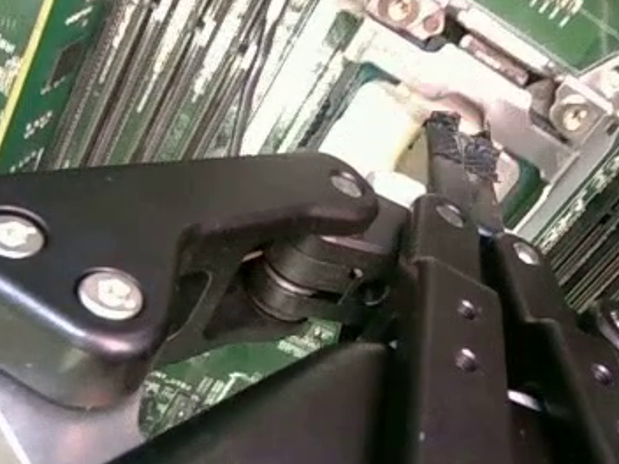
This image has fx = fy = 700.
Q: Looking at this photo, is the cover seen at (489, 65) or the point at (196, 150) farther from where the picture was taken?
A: the point at (196, 150)
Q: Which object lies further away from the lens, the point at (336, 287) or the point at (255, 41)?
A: the point at (255, 41)
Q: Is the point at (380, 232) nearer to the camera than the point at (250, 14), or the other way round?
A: the point at (380, 232)
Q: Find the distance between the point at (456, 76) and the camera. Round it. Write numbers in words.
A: fifteen centimetres
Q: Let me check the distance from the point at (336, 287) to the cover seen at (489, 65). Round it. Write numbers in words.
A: seven centimetres
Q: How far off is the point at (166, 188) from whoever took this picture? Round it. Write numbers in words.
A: nine centimetres
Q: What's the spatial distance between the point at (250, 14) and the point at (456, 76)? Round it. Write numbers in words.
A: five centimetres
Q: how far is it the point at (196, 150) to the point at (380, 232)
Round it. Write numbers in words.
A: seven centimetres
